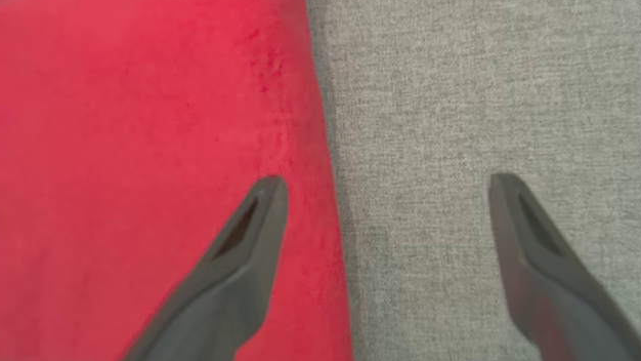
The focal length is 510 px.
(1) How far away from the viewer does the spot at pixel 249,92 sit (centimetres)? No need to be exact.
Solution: It's about 15 centimetres away.
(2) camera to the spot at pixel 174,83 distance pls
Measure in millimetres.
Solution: Roughly 156 millimetres.
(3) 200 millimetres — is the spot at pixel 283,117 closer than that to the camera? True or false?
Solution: True.
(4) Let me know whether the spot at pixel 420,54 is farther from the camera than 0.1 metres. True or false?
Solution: True.
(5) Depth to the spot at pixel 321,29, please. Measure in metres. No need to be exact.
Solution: 0.17 metres.
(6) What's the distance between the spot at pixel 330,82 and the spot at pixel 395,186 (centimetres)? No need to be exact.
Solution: Roughly 4 centimetres in a straight line.
